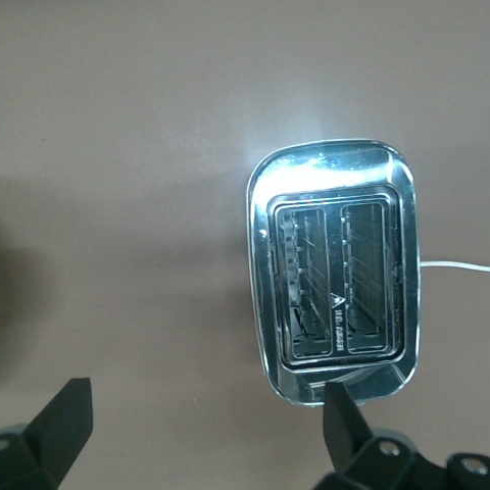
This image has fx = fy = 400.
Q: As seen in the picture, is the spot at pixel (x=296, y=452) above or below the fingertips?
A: below
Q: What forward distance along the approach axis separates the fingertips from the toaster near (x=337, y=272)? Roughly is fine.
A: 209 mm
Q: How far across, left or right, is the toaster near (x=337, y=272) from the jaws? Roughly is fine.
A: right: 107 mm
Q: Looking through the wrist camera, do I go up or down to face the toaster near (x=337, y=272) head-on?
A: up
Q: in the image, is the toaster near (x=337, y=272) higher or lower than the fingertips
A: higher
